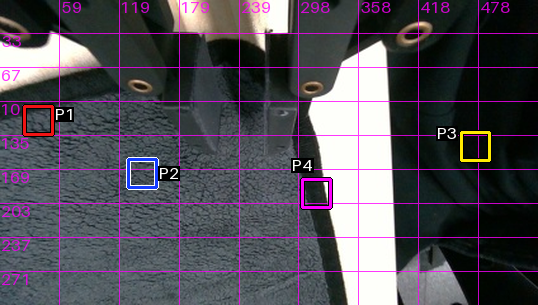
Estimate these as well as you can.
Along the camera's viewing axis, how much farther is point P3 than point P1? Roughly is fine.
11 cm.
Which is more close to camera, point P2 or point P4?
Point P2.
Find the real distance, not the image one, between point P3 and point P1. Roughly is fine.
28 cm.
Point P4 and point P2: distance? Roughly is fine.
8 cm.
